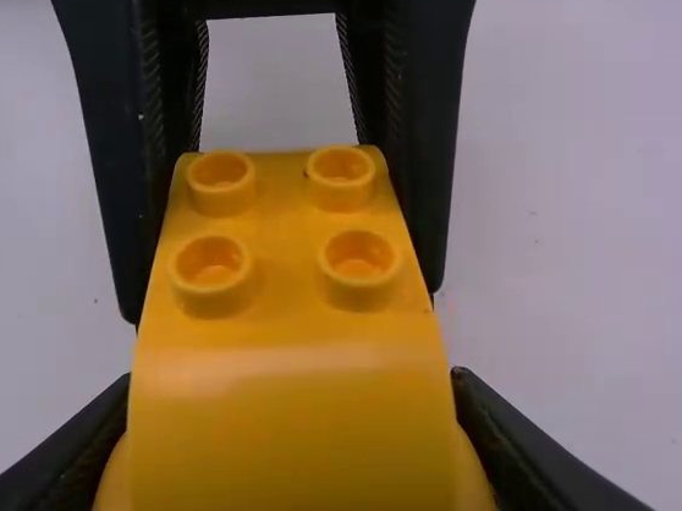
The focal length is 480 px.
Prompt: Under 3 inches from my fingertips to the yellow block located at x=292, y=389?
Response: yes

